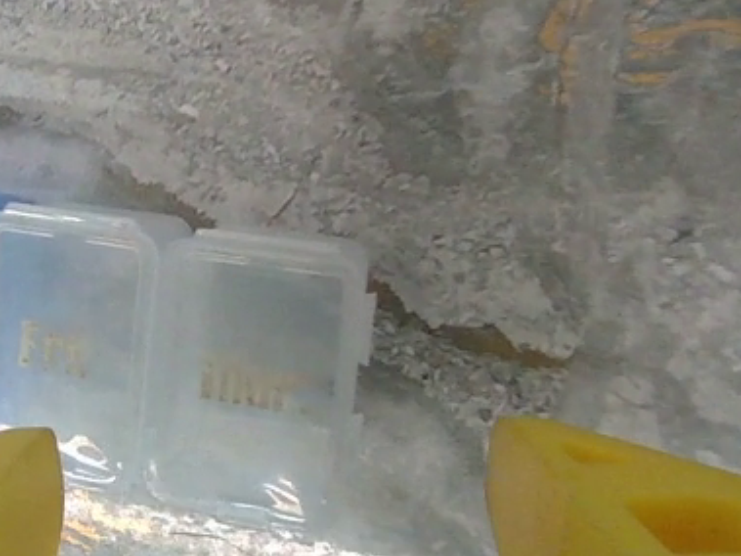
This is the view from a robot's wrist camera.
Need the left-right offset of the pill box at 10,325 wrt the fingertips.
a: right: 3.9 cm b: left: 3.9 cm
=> b
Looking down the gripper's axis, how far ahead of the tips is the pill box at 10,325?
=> 2.3 cm
